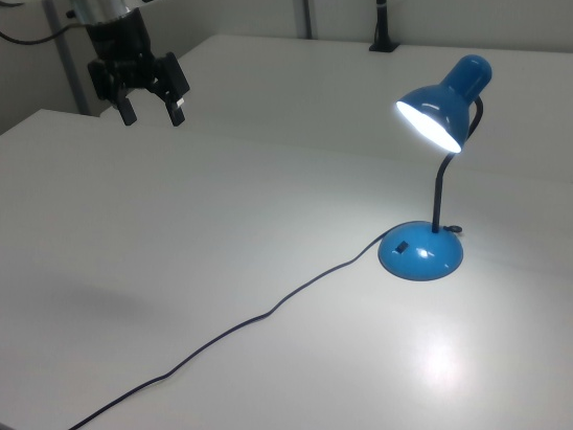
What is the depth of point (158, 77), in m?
0.897
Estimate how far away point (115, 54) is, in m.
0.841
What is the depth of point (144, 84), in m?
0.874
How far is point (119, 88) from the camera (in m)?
0.903
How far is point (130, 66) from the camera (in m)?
0.875
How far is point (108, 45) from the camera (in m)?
0.835
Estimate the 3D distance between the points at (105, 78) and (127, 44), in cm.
10.8
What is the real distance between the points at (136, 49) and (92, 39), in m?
0.058
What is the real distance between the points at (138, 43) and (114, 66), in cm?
6.4
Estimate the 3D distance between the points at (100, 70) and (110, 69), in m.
0.027
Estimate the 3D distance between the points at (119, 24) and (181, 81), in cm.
10.9
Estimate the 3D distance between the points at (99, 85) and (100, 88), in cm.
0.5
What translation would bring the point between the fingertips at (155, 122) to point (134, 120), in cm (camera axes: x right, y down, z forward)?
-3.7, -0.5, 2.3
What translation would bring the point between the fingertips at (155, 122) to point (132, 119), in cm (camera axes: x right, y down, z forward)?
-3.9, -0.6, 1.9
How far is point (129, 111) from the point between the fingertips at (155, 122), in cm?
4.7
